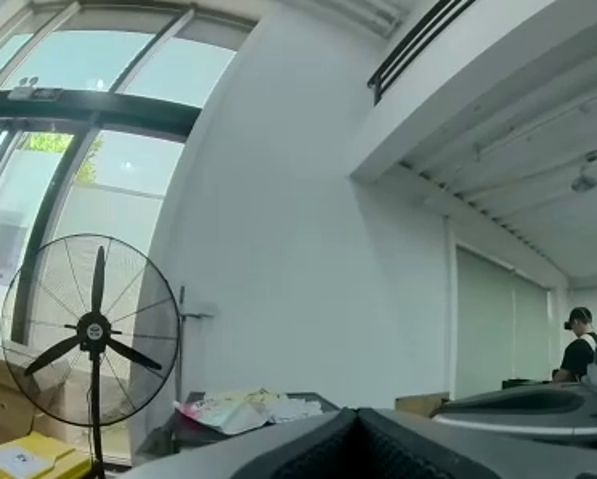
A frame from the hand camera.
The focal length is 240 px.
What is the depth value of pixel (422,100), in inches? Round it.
Roughly 47 in from the viewpoint.

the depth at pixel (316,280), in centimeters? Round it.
Depth: 153 cm.

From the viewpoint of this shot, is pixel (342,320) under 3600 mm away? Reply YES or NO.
YES

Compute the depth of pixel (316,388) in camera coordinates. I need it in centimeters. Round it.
Approximately 128 cm.

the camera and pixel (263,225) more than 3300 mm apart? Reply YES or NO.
NO

